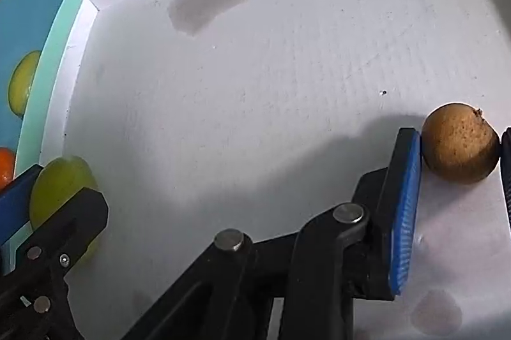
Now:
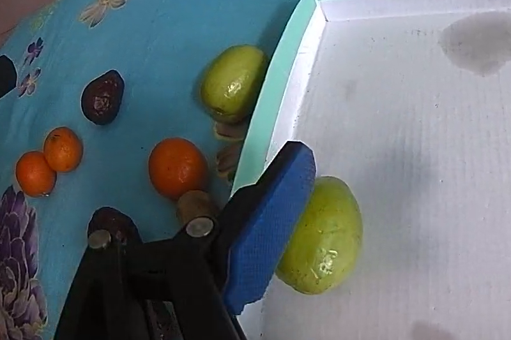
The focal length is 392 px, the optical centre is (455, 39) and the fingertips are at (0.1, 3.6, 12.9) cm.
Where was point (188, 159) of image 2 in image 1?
[2, 162]
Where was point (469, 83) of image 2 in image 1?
[180, 46]
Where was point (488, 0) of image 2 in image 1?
out of view
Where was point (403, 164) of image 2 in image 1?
[123, 137]
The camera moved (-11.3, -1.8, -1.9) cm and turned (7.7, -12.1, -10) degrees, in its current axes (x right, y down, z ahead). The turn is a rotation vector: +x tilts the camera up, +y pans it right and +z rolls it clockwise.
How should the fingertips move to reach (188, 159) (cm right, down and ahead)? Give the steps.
Match in image 1: (2, 162)
Lens distortion: too large to triangulate
Estimated depth ≈ 16.4 cm
Right of the camera ≈ -14.0 cm
Down from the camera ≈ 6.3 cm
From the fingertips = (right, down, depth) - fingertips = (-14.0, 6.3, 16.4) - (0.1, 3.6, 12.9) = (-14.1, 2.7, 3.5) cm
Between the fingers? no
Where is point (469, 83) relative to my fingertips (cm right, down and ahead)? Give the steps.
Match in image 1: (180, 46)
Lens distortion: too large to triangulate
Estimated depth ≈ 21.2 cm
Right of the camera = (x - centre x) * depth / focal length = (469 - 455) * 21.2 / 392 = 0.8 cm
Down from the camera = (y - centre y) * depth / focal length = (83 - 39) * 21.2 / 392 = 2.4 cm
From the fingertips = (right, down, depth) - fingertips = (0.8, 2.4, 21.2) - (0.1, 3.6, 12.9) = (0.7, -1.2, 8.3) cm
Between the fingers? no
